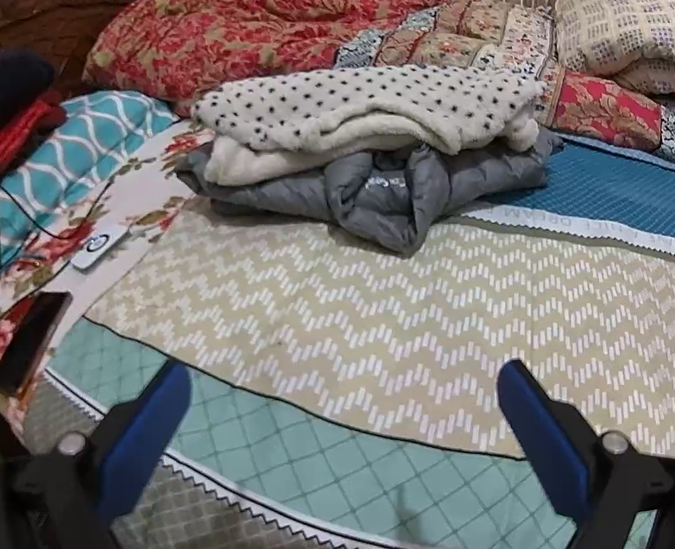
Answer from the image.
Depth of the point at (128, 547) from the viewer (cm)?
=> The point at (128, 547) sits about 19.9 cm away.
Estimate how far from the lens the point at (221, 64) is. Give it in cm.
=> The depth is 72.0 cm.
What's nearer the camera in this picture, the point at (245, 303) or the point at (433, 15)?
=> Looks like the point at (245, 303).
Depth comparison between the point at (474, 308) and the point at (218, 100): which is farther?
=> The point at (218, 100) is farther.
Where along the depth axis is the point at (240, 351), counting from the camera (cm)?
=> Maybe 32.0 cm.
